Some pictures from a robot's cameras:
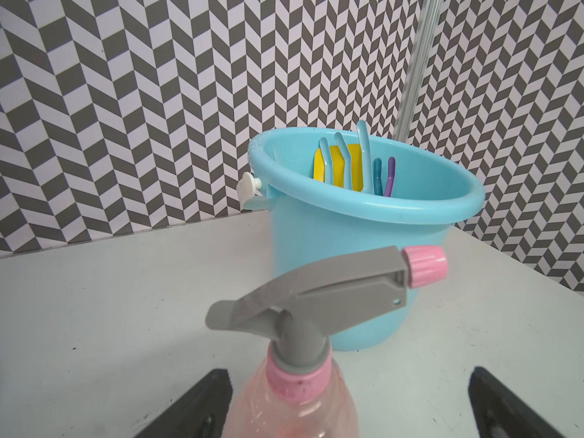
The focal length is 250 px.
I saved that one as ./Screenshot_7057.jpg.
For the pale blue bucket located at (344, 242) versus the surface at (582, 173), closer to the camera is the pale blue bucket located at (344, 242).
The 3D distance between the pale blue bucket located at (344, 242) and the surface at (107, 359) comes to 24.1 cm.
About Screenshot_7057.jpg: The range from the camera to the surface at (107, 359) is 25.0 cm.
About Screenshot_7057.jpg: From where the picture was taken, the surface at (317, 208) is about 17.4 cm away.
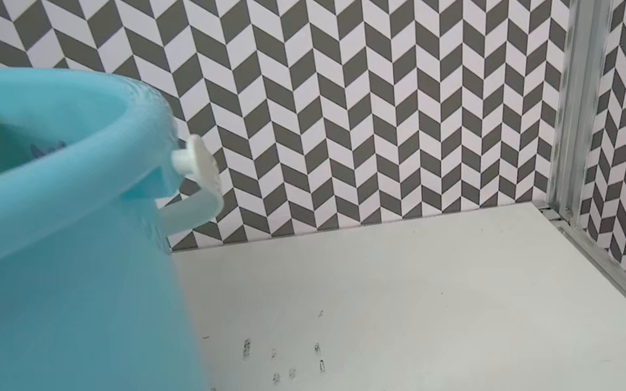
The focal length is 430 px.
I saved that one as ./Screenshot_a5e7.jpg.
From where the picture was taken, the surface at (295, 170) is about 50.2 cm away.
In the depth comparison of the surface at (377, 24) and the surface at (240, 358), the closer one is the surface at (240, 358).
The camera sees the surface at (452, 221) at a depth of 47.8 cm.
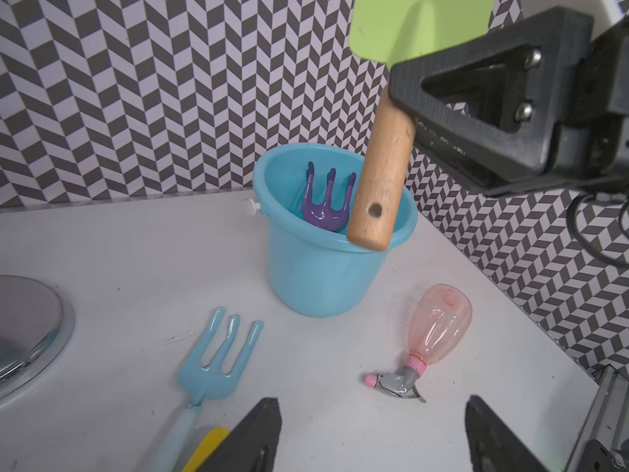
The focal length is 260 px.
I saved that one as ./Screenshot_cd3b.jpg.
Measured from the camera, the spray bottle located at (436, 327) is 37.0 cm away.
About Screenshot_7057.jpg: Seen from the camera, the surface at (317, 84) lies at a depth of 52.2 cm.
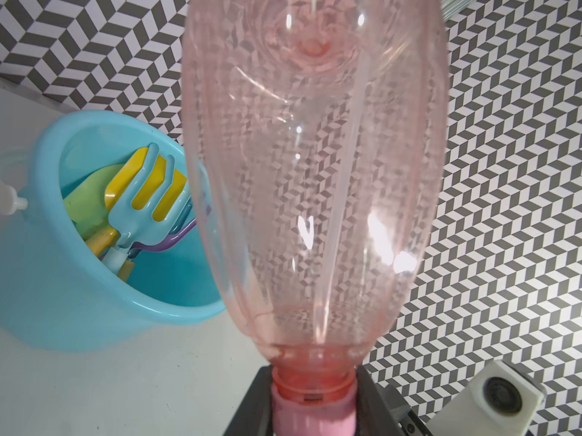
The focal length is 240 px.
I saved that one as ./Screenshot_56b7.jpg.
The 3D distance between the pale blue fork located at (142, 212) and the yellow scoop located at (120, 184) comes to 4.2 cm.
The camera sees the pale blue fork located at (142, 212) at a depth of 29.1 cm.
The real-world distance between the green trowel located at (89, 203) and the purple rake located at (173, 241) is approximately 10.1 cm.
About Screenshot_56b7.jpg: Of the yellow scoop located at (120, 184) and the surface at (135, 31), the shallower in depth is the yellow scoop located at (120, 184).
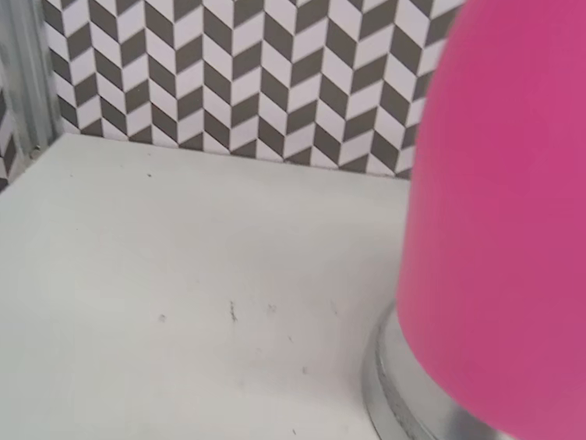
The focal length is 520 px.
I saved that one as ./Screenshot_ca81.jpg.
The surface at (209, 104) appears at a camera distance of 46.8 cm.
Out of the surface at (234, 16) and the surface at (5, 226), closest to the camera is the surface at (5, 226).
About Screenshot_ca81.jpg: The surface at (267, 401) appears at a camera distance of 26.4 cm.
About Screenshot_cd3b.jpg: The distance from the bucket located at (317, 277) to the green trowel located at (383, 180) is 23.6 cm.
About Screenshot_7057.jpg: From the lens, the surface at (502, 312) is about 30.9 cm away.
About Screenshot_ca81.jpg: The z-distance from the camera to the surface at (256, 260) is 35.6 cm.
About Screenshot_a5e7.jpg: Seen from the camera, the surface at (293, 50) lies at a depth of 45.6 cm.
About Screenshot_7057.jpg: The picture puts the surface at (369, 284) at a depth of 8.7 cm.
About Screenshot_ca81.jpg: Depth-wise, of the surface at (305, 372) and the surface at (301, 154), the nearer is the surface at (305, 372).
